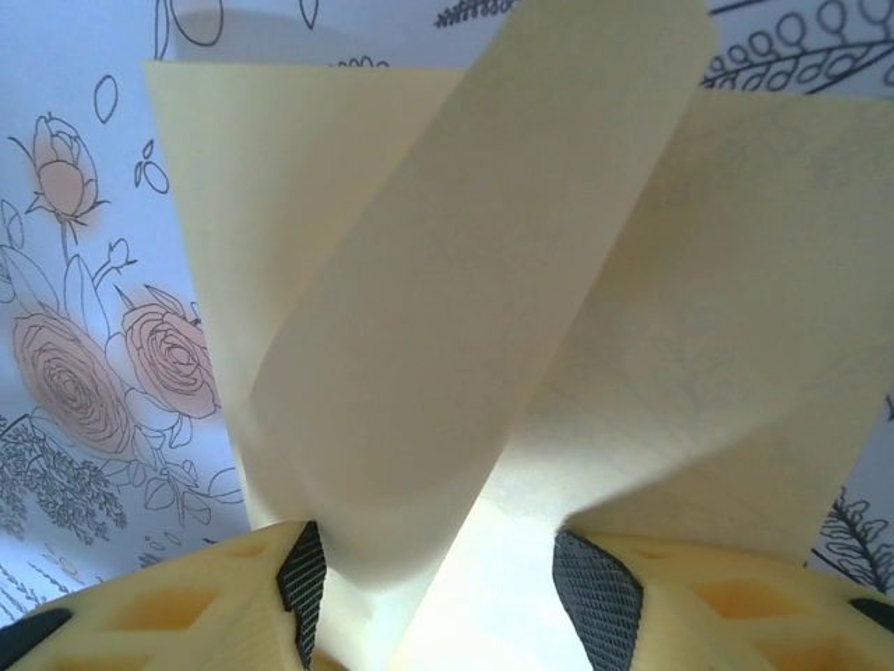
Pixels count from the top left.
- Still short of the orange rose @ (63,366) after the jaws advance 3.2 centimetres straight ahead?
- yes
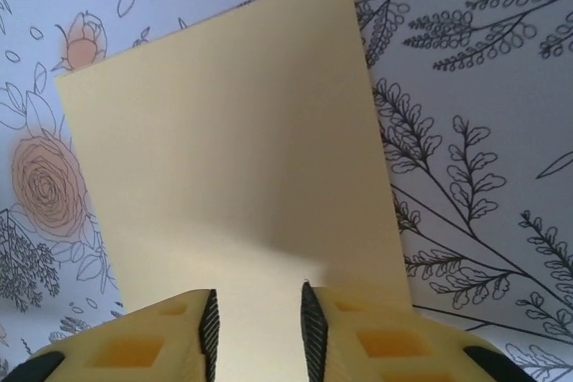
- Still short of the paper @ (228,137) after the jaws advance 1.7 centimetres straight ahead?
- yes
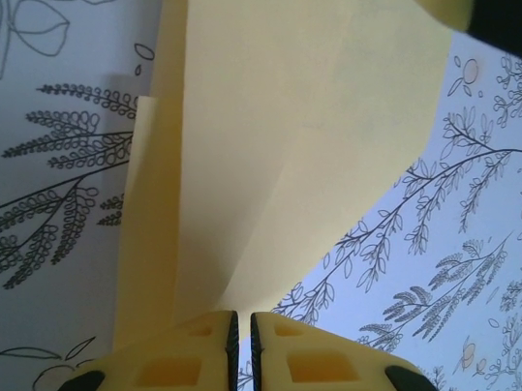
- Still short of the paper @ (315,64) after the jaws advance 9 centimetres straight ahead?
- no
